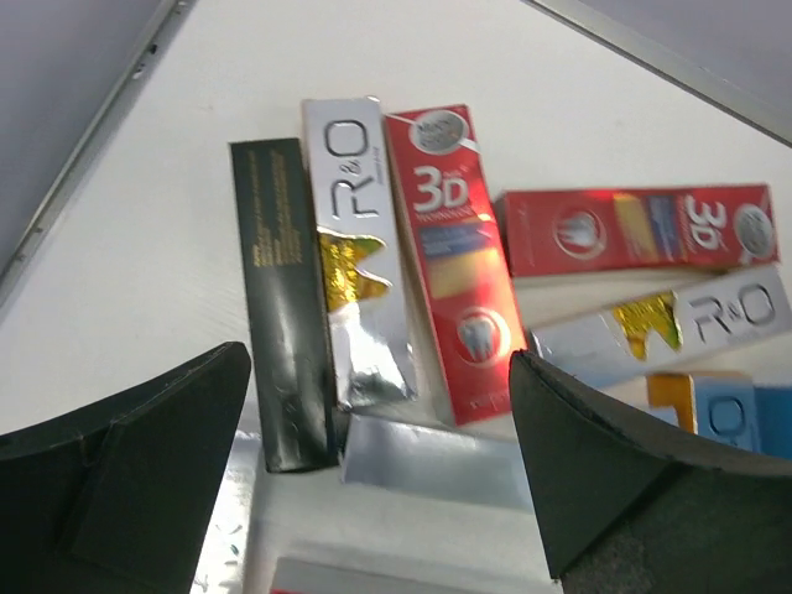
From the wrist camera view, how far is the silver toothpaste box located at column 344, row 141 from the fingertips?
18.5 centimetres

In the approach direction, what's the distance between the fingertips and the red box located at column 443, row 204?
15.6 centimetres

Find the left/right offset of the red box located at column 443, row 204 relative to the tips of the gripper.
Right by 3.3 centimetres

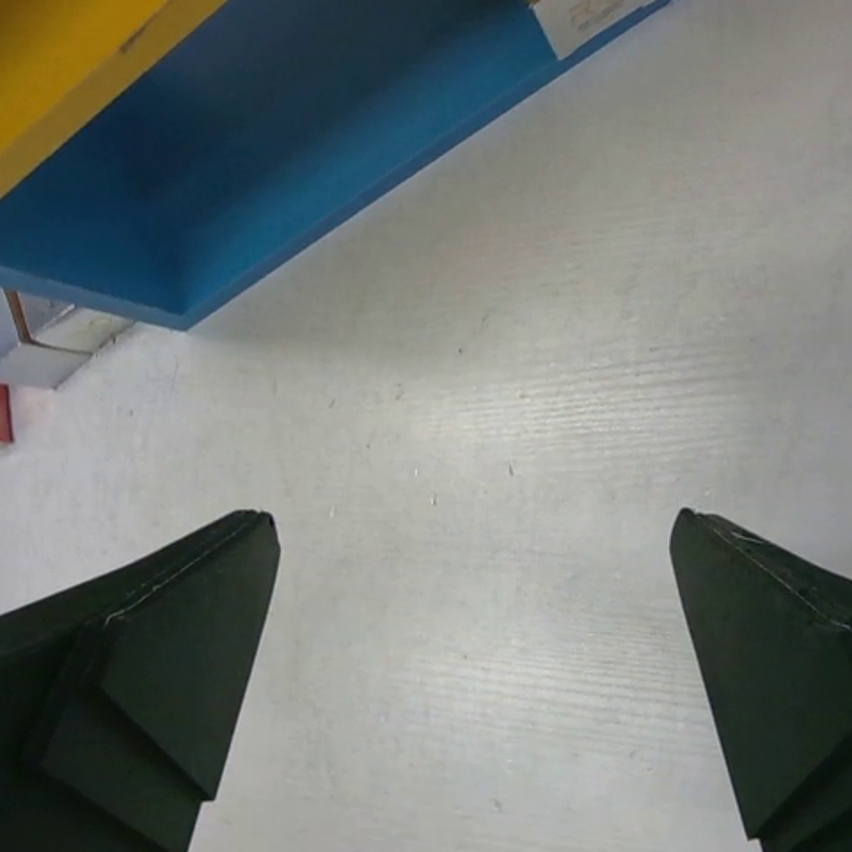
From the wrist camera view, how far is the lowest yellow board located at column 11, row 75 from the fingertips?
21.5 centimetres

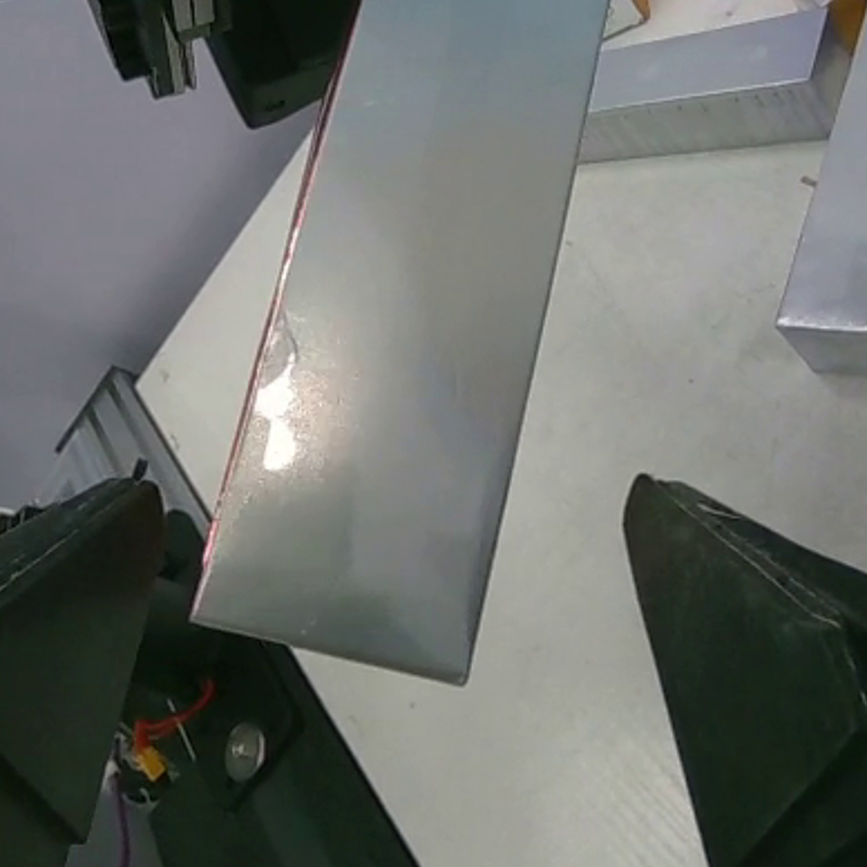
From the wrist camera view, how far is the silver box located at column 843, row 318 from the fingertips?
23.4 centimetres

